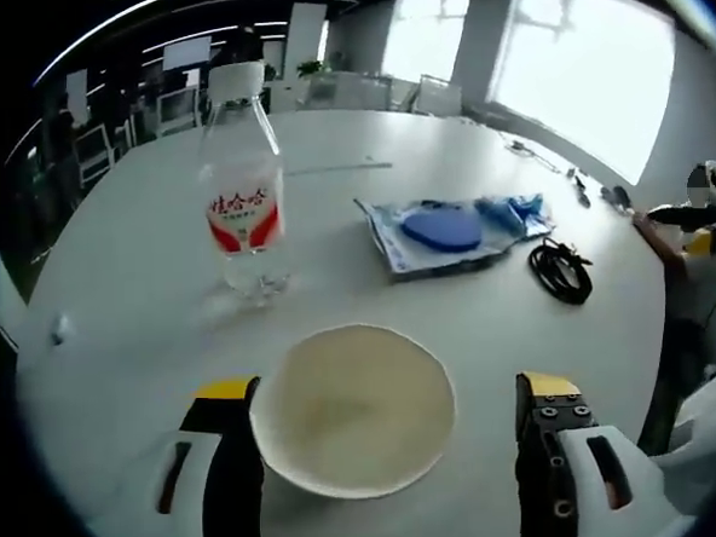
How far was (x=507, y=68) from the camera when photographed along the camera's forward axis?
166.1 centimetres

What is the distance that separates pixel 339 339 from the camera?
10.4 centimetres

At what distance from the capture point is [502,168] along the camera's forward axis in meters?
0.572

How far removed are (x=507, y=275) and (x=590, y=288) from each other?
0.471 feet

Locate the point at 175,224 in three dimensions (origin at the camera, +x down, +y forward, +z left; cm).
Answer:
(-5.7, 27.2, 24.1)

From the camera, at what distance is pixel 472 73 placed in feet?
6.481

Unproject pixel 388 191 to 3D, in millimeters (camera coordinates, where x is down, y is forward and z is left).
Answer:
(-114, 367, -44)

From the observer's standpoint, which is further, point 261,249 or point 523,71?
point 523,71

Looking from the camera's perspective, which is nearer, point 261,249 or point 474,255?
point 261,249

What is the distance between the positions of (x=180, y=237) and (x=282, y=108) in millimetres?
2768

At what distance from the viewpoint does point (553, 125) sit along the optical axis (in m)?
1.526

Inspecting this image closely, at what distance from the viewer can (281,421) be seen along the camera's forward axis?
75 millimetres

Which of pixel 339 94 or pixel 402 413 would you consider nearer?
pixel 402 413

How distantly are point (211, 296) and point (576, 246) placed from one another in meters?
0.544

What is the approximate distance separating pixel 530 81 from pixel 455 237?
2606 millimetres

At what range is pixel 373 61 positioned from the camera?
3529 mm

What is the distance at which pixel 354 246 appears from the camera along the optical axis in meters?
0.267
